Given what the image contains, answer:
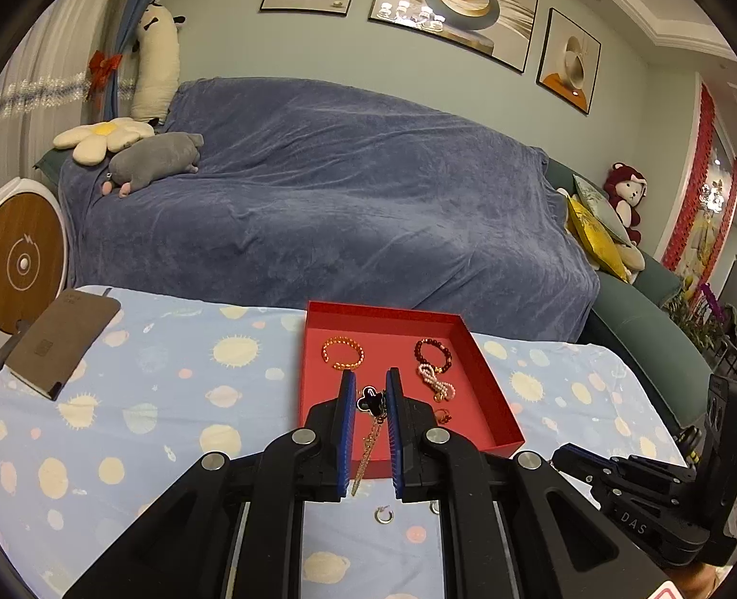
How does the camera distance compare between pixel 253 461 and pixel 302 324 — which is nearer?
pixel 253 461

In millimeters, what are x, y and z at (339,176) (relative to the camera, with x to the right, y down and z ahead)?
(-114, -486, 1098)

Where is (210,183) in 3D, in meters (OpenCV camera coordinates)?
(-0.570, -0.419, 0.905)

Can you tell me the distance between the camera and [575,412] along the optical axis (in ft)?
1.251

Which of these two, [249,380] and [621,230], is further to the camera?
[621,230]

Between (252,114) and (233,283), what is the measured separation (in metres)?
0.876

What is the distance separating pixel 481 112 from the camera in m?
1.351

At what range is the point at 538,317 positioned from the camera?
0.993 metres

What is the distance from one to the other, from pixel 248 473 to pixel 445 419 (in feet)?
1.032

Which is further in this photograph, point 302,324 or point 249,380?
point 302,324

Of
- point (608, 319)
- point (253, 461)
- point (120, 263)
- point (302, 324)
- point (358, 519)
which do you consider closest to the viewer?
point (253, 461)

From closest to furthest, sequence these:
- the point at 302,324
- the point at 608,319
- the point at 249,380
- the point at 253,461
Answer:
the point at 253,461 < the point at 249,380 < the point at 302,324 < the point at 608,319

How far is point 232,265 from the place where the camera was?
81.5 cm

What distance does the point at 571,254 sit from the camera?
1.121 metres

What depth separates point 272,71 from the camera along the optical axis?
1.146m

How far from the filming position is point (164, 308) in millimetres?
384

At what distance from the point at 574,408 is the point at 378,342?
0.359 meters

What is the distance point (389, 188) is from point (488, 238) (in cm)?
43.4

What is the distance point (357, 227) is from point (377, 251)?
93mm

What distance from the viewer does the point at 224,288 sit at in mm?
841

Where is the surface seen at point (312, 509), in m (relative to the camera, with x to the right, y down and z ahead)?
(-0.053, 0.192, 0.219)

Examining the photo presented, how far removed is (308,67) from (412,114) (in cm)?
60.9

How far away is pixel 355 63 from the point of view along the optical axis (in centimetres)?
118.6
